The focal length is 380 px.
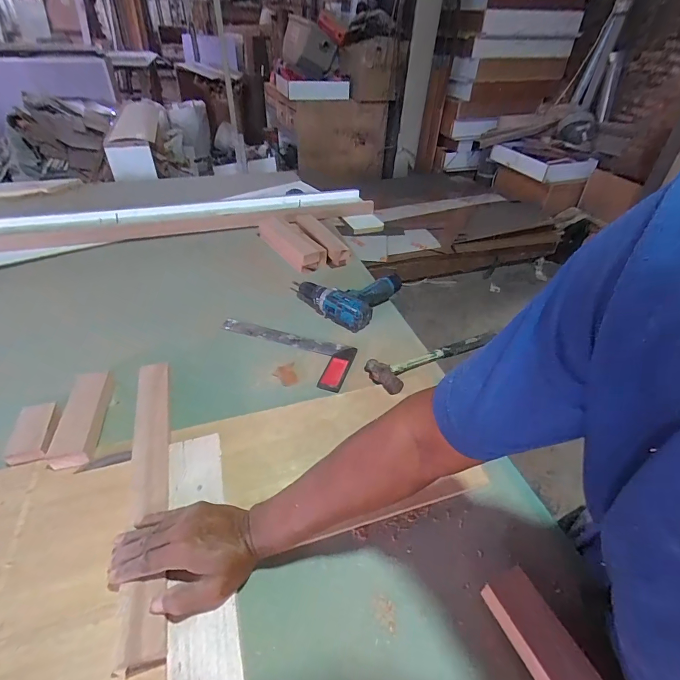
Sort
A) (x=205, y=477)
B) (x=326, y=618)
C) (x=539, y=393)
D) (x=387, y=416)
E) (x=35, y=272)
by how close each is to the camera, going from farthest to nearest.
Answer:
(x=35, y=272) > (x=205, y=477) > (x=326, y=618) > (x=387, y=416) > (x=539, y=393)

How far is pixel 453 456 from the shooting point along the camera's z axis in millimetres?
340

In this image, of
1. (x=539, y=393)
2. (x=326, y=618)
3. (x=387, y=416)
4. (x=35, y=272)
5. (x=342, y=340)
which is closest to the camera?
(x=539, y=393)

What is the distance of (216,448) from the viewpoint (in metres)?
0.569

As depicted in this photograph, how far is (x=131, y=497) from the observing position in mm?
516

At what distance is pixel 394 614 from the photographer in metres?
0.438

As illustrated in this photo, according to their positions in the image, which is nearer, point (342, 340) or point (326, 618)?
point (326, 618)

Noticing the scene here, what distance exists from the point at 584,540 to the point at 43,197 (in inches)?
77.42

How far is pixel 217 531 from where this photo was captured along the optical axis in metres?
0.434

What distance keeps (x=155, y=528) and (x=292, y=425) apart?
0.243m

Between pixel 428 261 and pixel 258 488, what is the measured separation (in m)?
2.305

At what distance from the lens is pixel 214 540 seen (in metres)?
0.423

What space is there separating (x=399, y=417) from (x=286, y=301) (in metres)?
0.639

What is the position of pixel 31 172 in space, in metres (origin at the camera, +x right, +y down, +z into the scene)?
(-1.748, -0.949, 2.171)

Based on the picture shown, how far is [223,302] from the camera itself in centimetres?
99.2

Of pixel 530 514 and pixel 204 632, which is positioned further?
pixel 530 514

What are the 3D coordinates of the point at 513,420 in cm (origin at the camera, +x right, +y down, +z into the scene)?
(12.9, 5.9, 28.4)

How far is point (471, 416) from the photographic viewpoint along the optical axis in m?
0.299

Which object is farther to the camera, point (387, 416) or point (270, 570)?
point (270, 570)

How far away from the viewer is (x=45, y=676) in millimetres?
383

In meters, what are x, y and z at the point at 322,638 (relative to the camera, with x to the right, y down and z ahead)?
(-0.020, 0.327, 0.419)

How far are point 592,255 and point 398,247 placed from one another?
7.861ft

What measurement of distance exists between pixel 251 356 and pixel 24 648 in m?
0.490
